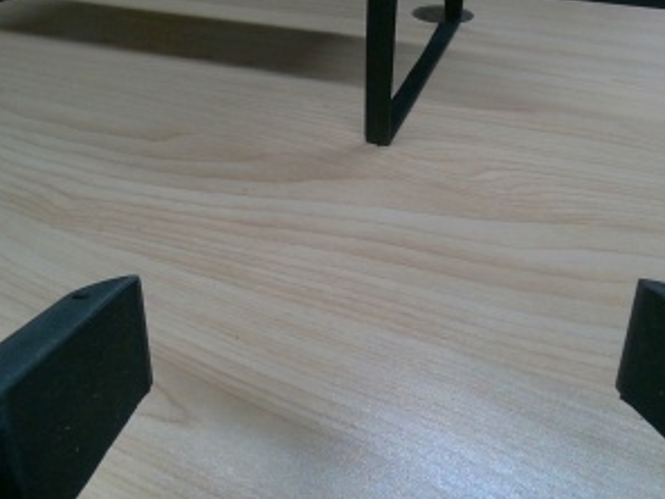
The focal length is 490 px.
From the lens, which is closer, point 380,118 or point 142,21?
point 380,118

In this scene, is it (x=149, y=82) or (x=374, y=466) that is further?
(x=149, y=82)

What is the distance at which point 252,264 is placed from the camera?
231 millimetres

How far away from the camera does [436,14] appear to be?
0.520 meters

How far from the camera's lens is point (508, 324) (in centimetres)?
20.3

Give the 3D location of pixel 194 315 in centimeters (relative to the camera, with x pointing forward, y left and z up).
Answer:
(20.8, 5.9, -2.8)

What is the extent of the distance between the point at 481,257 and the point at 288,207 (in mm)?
103

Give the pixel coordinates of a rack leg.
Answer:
[380, 66]

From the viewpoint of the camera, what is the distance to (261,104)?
1.159 ft

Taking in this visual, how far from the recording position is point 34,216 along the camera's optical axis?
259 millimetres

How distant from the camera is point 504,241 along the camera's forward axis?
0.796 ft

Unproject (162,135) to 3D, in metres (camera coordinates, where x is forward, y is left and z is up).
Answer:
(0.321, 0.111, 0.074)

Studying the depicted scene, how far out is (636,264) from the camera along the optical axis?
9.11 inches

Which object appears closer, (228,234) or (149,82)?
(228,234)

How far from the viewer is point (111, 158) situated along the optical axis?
302 millimetres

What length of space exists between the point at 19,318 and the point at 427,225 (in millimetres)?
192

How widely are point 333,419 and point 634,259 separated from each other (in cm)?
16.7

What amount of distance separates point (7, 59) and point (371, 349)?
1.386 feet
